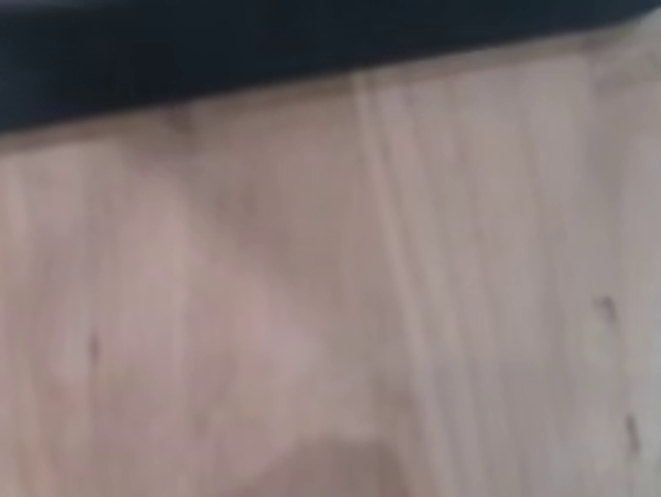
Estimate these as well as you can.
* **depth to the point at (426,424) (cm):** 18.1
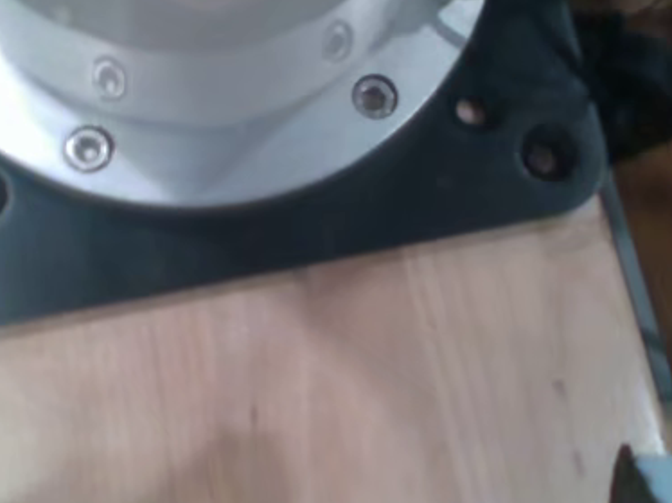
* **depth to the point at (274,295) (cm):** 21.5
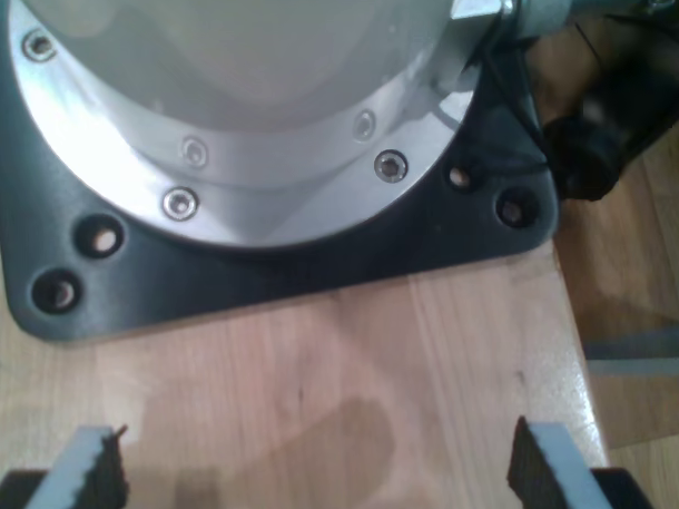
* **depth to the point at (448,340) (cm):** 18.5
